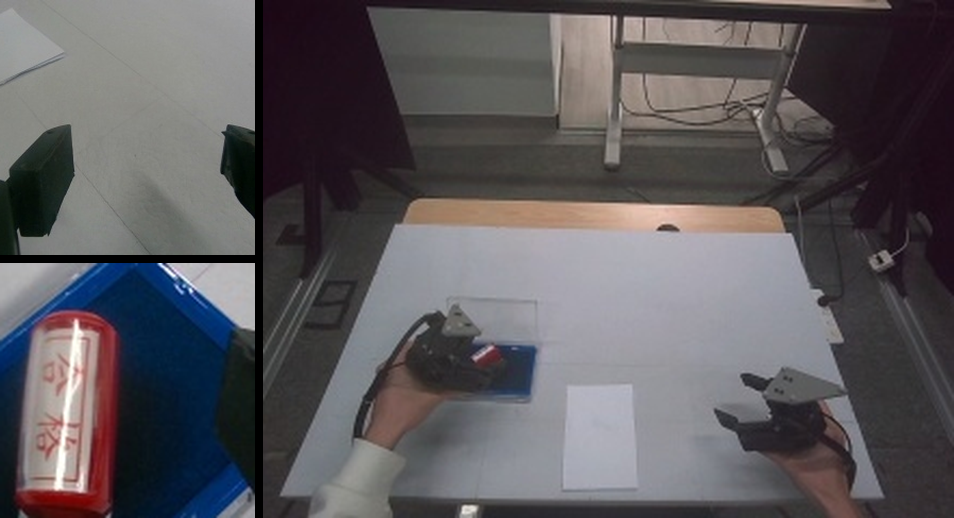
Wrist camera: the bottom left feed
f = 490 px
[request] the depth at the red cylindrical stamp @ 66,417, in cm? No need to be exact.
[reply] 11
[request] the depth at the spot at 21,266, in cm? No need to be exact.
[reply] 18
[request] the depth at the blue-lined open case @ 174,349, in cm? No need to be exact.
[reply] 16
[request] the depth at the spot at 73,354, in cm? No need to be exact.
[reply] 12
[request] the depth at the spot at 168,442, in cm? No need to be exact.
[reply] 15
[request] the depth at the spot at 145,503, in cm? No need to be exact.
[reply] 14
